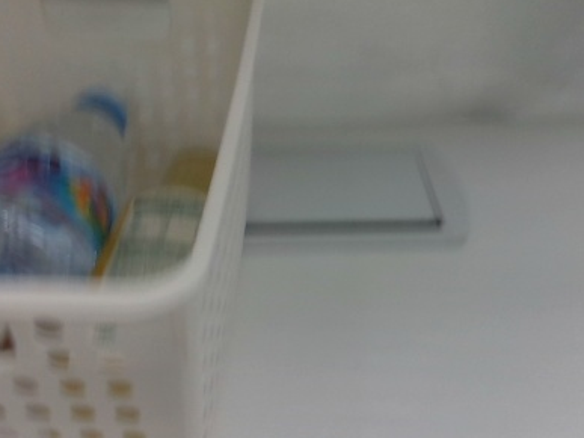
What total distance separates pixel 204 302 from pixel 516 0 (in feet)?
1.184

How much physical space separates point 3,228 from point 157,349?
13.2 centimetres

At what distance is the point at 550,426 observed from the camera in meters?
0.299

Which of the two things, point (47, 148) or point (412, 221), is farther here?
point (412, 221)

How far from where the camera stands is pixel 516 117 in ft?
1.721

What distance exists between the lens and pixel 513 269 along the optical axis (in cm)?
37.0

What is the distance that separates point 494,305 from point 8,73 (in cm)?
29.7

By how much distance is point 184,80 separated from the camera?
1.327 ft

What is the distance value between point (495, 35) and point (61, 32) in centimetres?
28.7

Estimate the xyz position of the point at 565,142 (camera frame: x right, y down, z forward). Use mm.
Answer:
(184, -52, 455)

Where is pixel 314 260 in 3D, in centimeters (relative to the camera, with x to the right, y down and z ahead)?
(1.3, 2.3, 38.1)

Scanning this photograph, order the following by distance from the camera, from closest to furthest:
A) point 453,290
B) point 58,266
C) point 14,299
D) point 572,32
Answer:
point 14,299 < point 58,266 < point 453,290 < point 572,32

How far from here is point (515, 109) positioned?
1.708 feet

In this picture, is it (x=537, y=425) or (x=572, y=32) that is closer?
(x=537, y=425)

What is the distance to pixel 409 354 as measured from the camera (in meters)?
0.332

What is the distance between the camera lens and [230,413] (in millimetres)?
307

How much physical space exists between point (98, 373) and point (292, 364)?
0.470 feet

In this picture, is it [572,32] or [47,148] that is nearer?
[47,148]

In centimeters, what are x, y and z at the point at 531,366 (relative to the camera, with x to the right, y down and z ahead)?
(11.6, 7.1, 32.3)

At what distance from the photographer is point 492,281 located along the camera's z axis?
36.5 centimetres

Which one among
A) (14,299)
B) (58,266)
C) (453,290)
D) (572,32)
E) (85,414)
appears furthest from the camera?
(572,32)

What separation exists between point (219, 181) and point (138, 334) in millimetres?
54

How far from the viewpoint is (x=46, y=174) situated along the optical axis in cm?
32.2
